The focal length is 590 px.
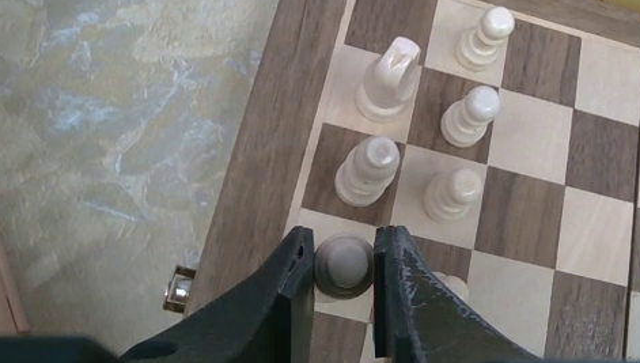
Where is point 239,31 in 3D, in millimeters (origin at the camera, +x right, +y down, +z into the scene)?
(-31, -59, 232)

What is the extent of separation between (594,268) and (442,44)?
0.10 metres

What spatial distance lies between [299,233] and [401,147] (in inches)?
2.79

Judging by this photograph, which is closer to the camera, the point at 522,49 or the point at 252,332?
the point at 252,332

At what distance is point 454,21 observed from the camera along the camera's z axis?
0.21 m

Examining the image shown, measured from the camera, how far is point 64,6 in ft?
0.75

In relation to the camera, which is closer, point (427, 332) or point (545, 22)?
point (427, 332)

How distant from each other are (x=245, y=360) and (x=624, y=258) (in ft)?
0.56

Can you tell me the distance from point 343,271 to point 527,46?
5.10 inches

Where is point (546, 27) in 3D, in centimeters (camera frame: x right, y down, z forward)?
(8.8, -6.0, 21.6)

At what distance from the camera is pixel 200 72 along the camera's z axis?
0.23 meters

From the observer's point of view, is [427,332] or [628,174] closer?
[427,332]

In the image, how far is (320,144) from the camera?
199 millimetres

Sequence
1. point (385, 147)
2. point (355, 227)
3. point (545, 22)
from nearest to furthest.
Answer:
point (385, 147) < point (355, 227) < point (545, 22)

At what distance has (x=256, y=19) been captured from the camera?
0.768ft

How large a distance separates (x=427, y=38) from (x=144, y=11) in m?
0.11

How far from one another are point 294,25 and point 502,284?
115 mm

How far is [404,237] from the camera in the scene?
135mm

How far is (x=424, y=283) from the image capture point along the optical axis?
0.341 feet

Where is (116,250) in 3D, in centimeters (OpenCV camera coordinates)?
(-6.9, 2.3, 21.0)

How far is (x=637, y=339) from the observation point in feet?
0.63

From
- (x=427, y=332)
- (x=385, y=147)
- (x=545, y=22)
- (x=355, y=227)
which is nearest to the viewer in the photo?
(x=427, y=332)

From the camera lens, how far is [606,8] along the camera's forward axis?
22.0cm
